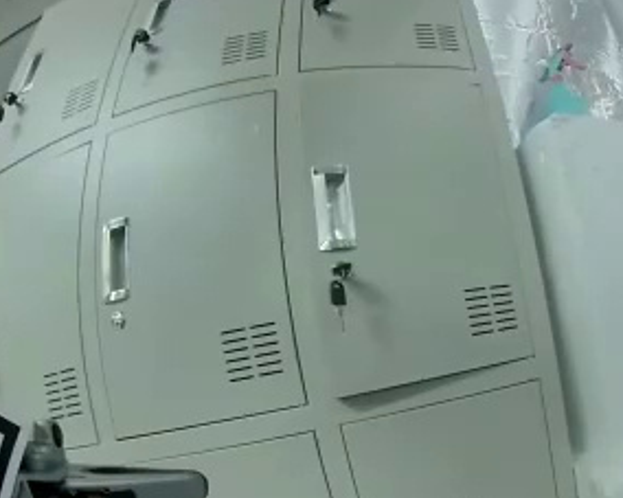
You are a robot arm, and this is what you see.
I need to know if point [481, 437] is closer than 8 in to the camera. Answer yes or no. No.
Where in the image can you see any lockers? [312, 257]
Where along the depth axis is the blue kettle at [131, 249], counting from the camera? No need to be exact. Not found.
